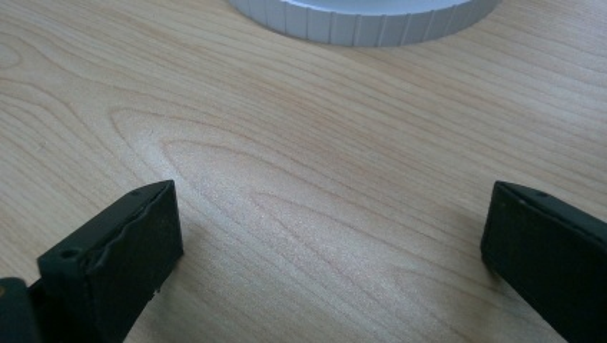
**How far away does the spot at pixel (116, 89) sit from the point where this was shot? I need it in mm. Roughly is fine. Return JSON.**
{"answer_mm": 123}

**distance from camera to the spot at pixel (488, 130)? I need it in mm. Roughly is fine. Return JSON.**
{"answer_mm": 113}

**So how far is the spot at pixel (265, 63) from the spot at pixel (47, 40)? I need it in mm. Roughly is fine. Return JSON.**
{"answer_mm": 98}

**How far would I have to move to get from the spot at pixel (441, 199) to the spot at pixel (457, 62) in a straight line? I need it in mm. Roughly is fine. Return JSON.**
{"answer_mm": 65}

